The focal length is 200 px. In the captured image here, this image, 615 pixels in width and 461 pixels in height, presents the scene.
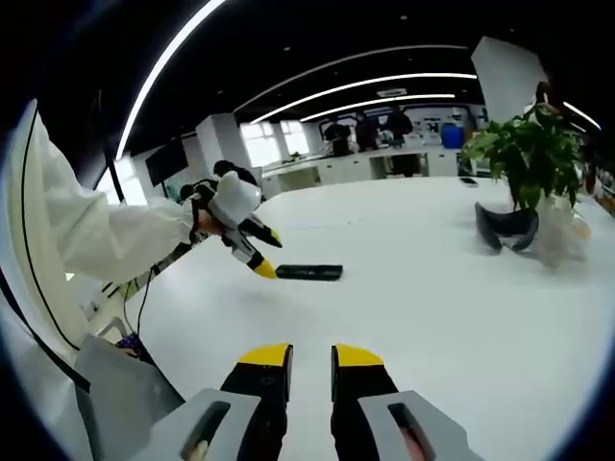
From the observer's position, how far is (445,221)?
0.452m

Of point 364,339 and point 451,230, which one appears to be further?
point 451,230

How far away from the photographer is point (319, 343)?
26.2cm

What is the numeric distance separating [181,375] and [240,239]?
0.264 meters

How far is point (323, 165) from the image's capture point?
258.4cm

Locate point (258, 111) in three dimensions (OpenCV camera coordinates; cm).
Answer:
(-111.2, -297.2, 365.9)

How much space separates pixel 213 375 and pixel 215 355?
3.9cm

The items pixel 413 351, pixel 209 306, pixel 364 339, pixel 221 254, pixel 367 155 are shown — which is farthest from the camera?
pixel 367 155

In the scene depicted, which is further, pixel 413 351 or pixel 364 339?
pixel 364 339

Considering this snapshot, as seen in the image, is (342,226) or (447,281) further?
(342,226)

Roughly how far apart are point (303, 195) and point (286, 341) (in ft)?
2.963

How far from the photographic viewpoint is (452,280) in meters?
0.281

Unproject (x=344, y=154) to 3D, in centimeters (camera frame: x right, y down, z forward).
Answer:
(53.1, -140.1, 281.9)

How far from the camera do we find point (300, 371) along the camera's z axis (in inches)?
8.93

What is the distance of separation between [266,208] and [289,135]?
4.324m

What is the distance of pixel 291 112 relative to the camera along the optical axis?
4.246m

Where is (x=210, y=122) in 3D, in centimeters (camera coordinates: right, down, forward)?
(-171.5, -216.5, 274.5)

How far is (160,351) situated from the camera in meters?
0.289

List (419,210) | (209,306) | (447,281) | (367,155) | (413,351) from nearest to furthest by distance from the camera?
(413,351) → (447,281) → (209,306) → (419,210) → (367,155)

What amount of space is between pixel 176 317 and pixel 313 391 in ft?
1.220

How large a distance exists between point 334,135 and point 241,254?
121.00 inches

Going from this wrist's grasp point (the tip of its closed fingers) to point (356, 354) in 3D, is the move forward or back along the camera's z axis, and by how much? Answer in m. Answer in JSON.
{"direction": "back", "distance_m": 0.037}

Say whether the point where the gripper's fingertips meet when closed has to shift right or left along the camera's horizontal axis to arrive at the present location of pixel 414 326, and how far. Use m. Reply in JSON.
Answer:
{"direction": "right", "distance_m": 0.134}

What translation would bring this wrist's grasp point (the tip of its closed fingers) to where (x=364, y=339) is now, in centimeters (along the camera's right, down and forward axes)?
(6.3, 7.1, 12.0)

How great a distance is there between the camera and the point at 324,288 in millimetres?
367

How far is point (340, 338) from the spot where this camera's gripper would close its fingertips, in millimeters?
155

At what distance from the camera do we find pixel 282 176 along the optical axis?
9.754 feet
